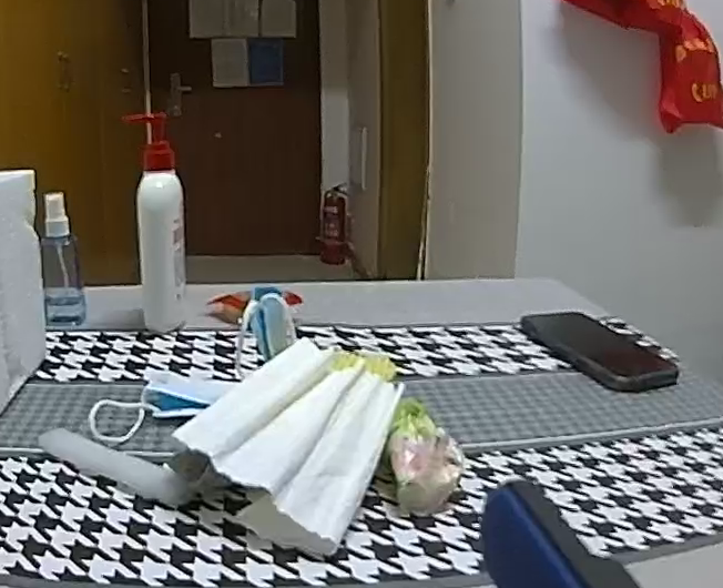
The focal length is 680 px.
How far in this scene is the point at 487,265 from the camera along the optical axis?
1822mm

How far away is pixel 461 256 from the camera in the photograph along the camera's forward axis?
6.732 ft

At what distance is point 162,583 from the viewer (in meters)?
0.280

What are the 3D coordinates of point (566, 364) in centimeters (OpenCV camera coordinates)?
(18.0, 6.0, 57.0)

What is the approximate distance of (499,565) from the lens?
109 millimetres

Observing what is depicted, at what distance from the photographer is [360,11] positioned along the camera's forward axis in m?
3.385

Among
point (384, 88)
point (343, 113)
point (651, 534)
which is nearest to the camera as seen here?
point (651, 534)

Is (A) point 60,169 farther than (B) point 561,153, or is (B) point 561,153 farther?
(A) point 60,169

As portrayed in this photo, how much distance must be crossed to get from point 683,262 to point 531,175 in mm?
529

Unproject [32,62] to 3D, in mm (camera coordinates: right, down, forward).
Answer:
(-936, -690, 1741)

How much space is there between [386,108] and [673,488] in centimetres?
281.4

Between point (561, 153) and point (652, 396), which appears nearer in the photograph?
point (652, 396)

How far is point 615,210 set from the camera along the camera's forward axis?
163.5cm

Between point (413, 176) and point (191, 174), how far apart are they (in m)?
1.607

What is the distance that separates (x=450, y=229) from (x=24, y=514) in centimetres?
192.0

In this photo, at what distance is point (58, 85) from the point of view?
2.019m

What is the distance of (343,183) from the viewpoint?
4179 millimetres

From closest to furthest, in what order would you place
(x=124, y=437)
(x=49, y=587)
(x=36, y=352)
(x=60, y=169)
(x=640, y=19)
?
(x=49, y=587)
(x=124, y=437)
(x=36, y=352)
(x=640, y=19)
(x=60, y=169)

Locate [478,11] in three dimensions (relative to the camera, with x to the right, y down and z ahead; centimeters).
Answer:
(35.5, -76.6, 175.8)

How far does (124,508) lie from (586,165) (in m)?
1.493

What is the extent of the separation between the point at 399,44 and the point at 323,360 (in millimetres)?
2782

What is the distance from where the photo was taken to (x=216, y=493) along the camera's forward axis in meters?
0.358

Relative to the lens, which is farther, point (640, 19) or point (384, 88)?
point (384, 88)
